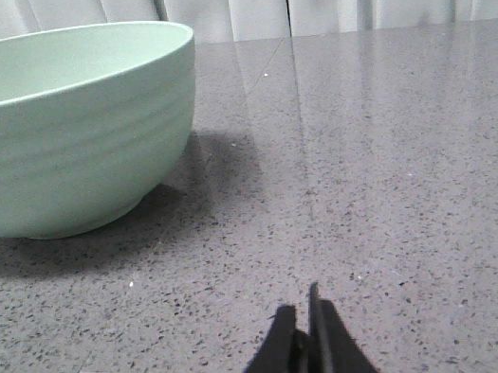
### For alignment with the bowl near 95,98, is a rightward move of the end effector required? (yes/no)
no

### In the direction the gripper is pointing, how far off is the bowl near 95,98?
Approx. 5 in.

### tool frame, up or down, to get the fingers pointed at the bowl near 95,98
Up.

